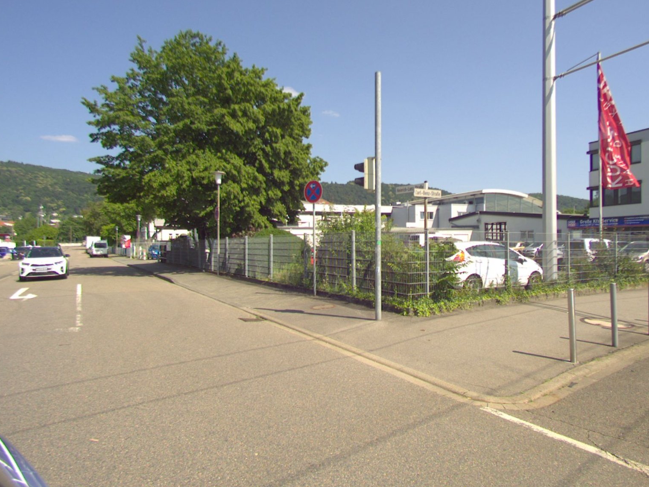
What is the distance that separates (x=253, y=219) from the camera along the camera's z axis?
20.8m

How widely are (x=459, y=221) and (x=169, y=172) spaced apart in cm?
4772

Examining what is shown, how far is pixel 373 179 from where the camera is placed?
777 centimetres

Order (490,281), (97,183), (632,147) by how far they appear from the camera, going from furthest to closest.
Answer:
(97,183) → (632,147) → (490,281)

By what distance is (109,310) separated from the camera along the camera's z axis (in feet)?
34.3

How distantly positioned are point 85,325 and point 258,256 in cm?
792

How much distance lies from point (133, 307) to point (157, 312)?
1103 mm

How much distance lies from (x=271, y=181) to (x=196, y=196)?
4.82 meters

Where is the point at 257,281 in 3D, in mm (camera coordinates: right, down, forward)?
(-2333, 1293, 15110)

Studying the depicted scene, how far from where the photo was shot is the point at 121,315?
953cm

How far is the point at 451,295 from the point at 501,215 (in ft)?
156

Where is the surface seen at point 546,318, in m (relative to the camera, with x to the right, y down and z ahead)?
(4.20, 1.38, 7.87)

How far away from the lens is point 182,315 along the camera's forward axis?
9741 mm

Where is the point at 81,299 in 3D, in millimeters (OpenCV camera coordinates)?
(-6948, 1549, 12565)

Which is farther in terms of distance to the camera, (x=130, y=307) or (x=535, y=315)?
(x=130, y=307)

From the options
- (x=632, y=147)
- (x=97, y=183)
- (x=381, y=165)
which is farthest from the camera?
(x=97, y=183)

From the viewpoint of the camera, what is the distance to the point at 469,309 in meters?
8.61

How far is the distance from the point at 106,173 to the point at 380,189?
19.2 meters

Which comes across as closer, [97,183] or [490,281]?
[490,281]

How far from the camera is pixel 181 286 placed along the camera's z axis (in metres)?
17.0

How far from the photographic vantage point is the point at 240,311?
10085 mm

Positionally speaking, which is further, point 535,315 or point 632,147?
point 632,147

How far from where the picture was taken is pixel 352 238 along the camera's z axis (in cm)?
975
